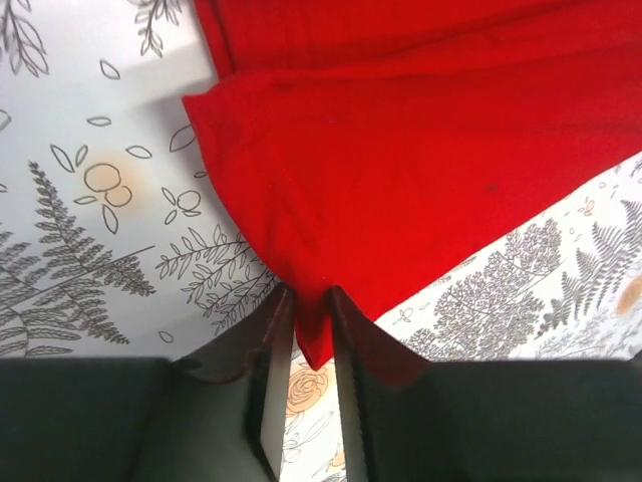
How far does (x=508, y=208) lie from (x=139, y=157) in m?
0.17

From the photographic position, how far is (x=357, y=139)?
138 millimetres

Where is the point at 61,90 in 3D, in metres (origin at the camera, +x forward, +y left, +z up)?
(0.094, 0.061, 0.037)

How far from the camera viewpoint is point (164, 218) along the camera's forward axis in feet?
0.39

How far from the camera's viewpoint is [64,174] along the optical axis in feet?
0.33

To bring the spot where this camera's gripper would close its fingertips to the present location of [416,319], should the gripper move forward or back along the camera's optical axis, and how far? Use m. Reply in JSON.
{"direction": "forward", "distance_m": 0.051}

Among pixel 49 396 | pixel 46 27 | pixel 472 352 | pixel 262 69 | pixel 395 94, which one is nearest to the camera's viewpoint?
pixel 49 396

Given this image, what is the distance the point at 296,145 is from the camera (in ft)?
0.42

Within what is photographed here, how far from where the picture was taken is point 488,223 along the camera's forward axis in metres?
0.19

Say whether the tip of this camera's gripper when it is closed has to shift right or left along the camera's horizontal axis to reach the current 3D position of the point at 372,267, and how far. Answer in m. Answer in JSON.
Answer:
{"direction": "right", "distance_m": 0.026}

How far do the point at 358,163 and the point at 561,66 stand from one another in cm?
11.1

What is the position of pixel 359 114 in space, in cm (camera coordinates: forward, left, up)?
(13.5, -1.6, 4.4)

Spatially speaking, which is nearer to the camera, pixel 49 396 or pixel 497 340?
pixel 49 396

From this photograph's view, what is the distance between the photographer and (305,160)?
0.432 ft

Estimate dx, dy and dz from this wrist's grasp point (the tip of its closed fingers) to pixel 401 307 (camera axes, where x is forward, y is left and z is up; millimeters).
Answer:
(41, -44, -13)

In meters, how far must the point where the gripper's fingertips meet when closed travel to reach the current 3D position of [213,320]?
0.04

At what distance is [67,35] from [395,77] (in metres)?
0.10

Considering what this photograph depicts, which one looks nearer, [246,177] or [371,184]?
[246,177]

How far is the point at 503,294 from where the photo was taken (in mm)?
233

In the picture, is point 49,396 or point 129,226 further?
point 129,226

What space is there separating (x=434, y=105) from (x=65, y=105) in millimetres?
121

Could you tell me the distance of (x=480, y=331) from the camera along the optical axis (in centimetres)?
23.8

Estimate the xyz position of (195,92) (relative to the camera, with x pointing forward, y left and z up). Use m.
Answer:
(0.109, 0.033, 0.042)

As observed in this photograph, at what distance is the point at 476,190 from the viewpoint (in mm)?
178

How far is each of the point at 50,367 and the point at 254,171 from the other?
95mm

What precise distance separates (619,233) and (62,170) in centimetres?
33.9

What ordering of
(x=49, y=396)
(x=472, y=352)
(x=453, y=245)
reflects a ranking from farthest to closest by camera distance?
(x=472, y=352) > (x=453, y=245) > (x=49, y=396)
